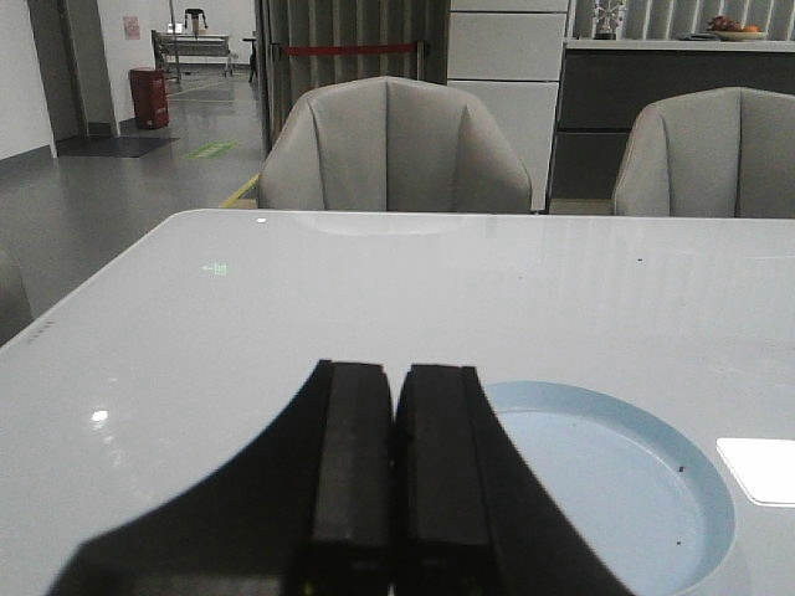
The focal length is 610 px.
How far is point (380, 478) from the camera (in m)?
0.08
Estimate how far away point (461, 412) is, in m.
0.10
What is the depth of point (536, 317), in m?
0.58
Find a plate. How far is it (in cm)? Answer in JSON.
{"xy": [621, 486], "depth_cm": 37.1}
